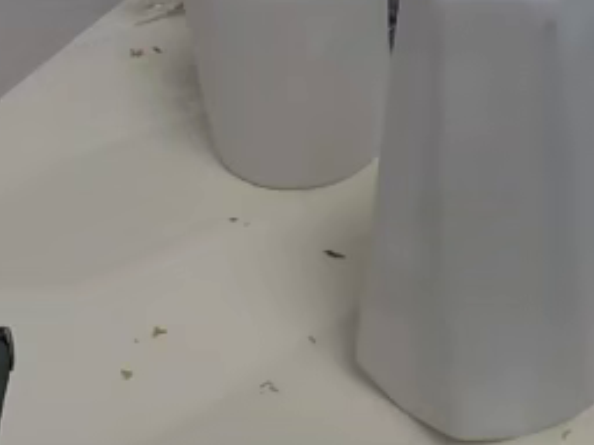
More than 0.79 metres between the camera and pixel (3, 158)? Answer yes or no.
No
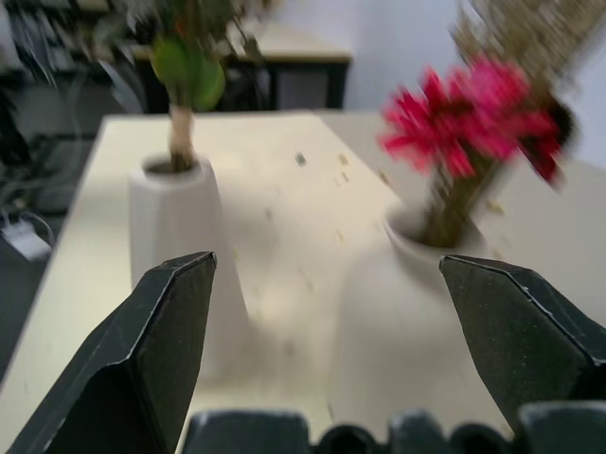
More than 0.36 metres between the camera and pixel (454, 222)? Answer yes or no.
No
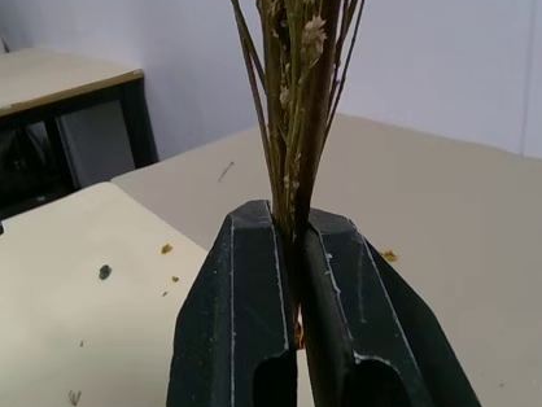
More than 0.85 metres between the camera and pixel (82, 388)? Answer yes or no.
No
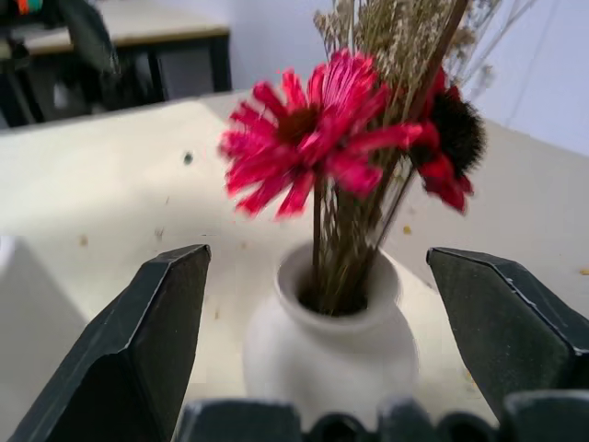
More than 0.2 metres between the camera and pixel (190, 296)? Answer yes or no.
No
